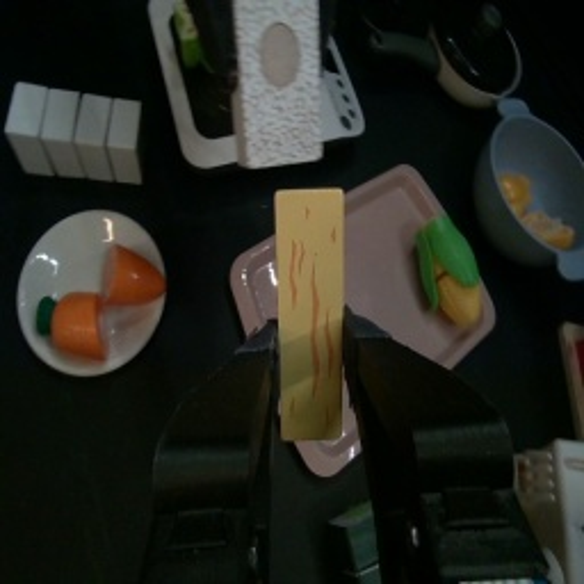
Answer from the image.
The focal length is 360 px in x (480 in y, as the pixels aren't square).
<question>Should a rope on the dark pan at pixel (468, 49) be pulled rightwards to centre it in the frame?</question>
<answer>No</answer>
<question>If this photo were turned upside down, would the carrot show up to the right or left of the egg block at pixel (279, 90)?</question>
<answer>Right</answer>
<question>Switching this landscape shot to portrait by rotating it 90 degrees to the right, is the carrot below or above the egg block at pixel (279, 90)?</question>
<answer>Above</answer>
